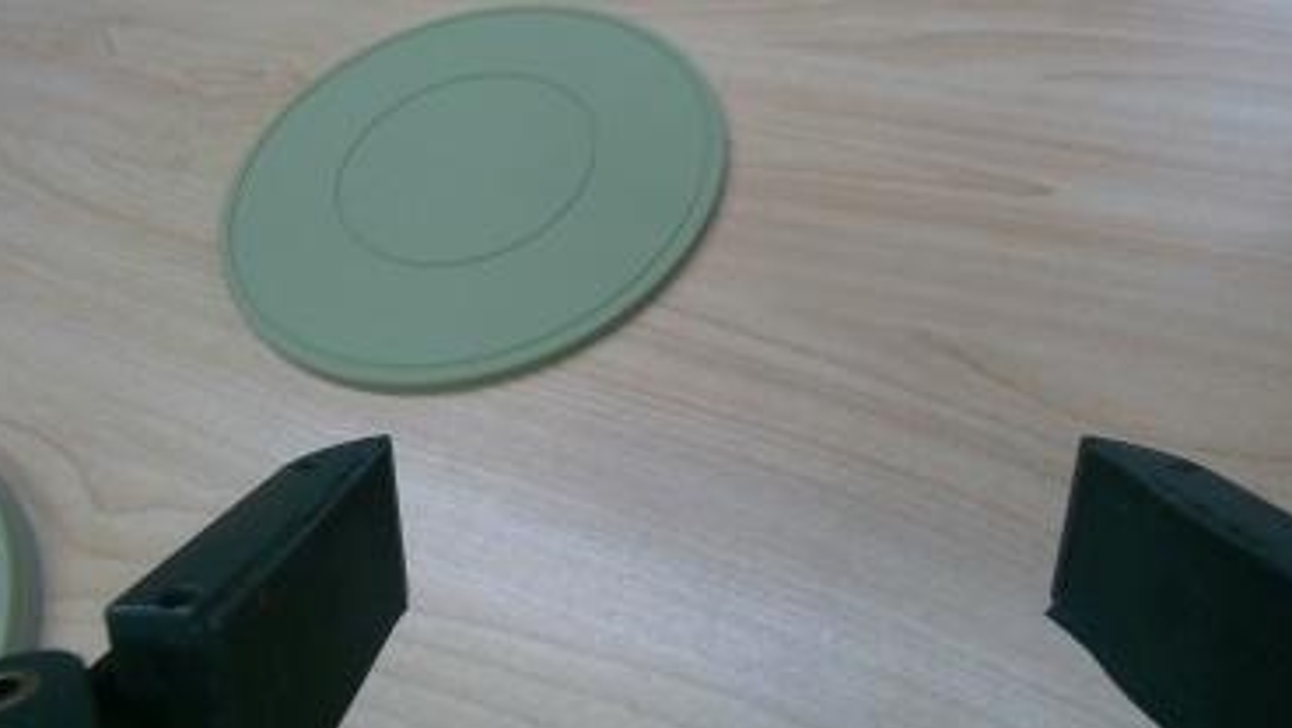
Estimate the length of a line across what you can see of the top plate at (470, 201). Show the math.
Real size ≈ 15.9 cm
Edge pixels: (243, 313), (706, 81)
Apparent size = sqrt((706 - 243)^2 + (313 - 81)^2) = 518 px
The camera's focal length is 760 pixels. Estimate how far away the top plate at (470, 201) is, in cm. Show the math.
Distance from the camera = focal length * real size / apparent size = 760 * 15.9 / 518 = 23.3 cm
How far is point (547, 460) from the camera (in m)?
0.19
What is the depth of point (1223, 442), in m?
0.17
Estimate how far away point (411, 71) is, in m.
0.27
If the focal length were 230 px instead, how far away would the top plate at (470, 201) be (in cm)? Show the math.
Distance from the camera = focal length * real size / apparent size = 230 * 15.9 / 518 = 7.1 cm
